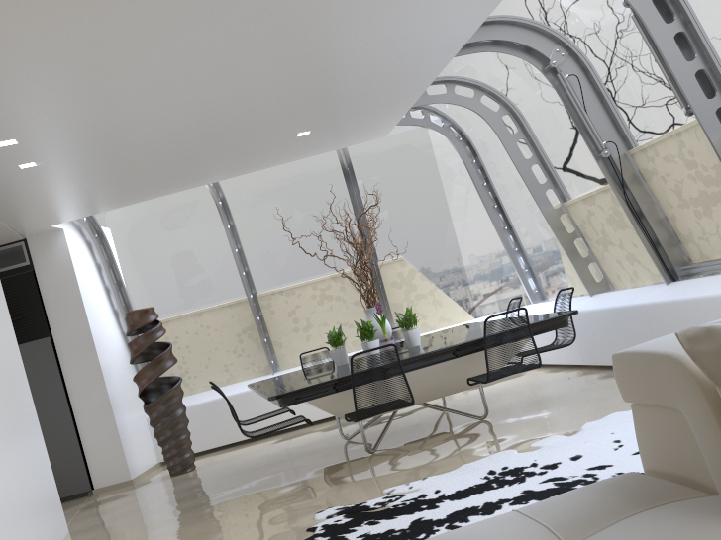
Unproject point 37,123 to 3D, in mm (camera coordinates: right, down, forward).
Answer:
(-2087, -947, 5886)

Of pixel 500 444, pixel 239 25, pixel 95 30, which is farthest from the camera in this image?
pixel 500 444

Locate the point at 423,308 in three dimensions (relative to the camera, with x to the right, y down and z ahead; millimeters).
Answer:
(789, 478, 10961)

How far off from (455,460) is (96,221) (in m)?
6.15

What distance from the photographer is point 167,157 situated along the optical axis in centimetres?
777

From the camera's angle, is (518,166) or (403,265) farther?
(403,265)

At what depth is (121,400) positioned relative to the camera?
33.1 ft

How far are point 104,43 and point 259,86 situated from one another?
1.65 m

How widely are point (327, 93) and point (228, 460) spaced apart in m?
4.46

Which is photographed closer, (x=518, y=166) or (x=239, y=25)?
(x=239, y=25)

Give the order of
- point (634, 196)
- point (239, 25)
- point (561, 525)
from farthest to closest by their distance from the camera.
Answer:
1. point (634, 196)
2. point (239, 25)
3. point (561, 525)

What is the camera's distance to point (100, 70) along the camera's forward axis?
17.1ft

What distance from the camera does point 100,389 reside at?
9762 millimetres

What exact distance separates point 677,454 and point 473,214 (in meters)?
8.38

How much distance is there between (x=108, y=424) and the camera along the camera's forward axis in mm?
9743

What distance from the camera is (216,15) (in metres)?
4.80

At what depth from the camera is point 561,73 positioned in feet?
24.1

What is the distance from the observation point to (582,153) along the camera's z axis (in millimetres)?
8273

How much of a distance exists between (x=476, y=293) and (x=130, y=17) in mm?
7126

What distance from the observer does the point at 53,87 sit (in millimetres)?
5294

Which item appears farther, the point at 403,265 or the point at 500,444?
the point at 403,265

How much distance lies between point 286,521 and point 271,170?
5.61 m

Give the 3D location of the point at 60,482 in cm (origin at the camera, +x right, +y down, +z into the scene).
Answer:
(-327, 233, 974)
